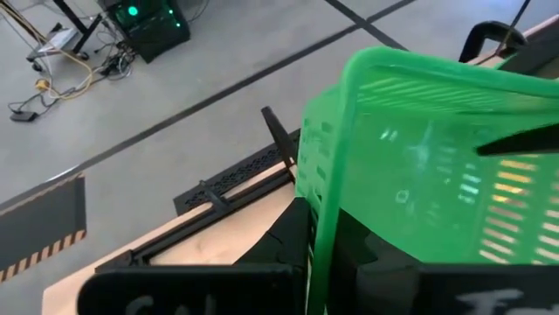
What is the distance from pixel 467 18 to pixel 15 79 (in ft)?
13.117

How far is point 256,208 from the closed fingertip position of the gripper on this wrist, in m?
0.359

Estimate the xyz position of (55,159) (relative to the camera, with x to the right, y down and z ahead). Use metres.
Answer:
(-1.611, -0.004, 1.987)

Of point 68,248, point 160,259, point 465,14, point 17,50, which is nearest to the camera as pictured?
point 160,259

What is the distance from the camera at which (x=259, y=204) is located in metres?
0.462

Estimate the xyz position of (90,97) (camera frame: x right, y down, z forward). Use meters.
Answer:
(-1.594, -0.520, 2.328)

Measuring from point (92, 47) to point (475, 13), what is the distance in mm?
3278

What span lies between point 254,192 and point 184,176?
1285 millimetres

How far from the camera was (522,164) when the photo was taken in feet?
0.533

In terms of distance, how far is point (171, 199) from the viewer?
156.5cm

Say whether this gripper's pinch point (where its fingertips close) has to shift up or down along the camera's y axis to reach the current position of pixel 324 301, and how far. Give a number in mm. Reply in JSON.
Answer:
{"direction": "down", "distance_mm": 20}

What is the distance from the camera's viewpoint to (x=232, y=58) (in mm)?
2192

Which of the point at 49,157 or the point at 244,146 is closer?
the point at 244,146

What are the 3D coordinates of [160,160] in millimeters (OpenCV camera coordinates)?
(-758, 2, 1752)

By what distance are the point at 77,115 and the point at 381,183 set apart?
2.693 metres

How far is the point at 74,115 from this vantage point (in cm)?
223.5

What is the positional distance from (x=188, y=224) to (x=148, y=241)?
7.1 centimetres

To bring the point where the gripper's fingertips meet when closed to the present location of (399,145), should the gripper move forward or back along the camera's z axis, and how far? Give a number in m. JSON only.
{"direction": "forward", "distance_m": 0.054}

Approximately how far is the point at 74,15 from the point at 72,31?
0.208 meters

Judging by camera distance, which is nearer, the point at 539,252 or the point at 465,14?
the point at 539,252

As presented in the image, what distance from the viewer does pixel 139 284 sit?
36 mm

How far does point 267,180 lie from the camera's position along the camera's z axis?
0.469m

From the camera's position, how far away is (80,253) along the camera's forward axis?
1.502 meters

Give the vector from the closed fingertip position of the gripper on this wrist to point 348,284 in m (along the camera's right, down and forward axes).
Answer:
(0.005, 0.009, -0.046)

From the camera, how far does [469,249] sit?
0.609 ft

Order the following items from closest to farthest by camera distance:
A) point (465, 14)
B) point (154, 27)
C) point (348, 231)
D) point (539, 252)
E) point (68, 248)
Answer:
point (348, 231)
point (539, 252)
point (68, 248)
point (465, 14)
point (154, 27)

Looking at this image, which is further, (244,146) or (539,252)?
(244,146)
